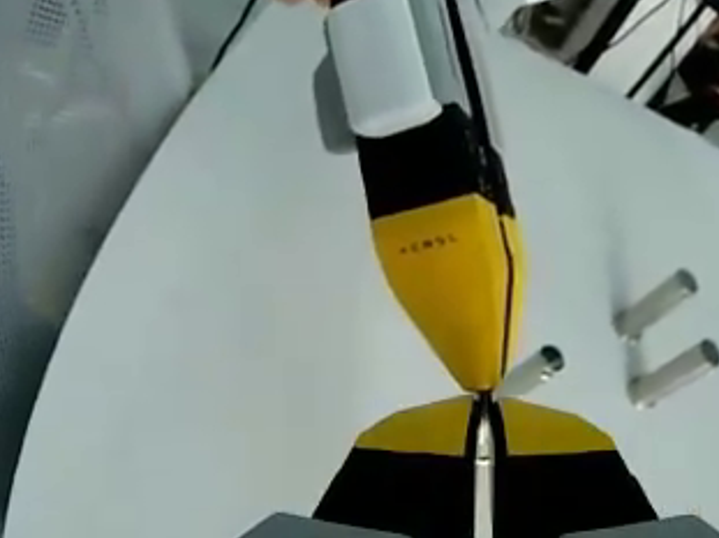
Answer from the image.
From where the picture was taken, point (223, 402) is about 21.4 centimetres away.
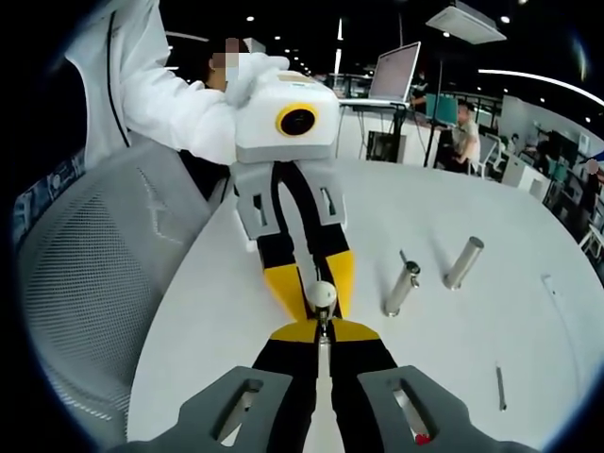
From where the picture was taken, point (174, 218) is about 25.0 centimetres away.
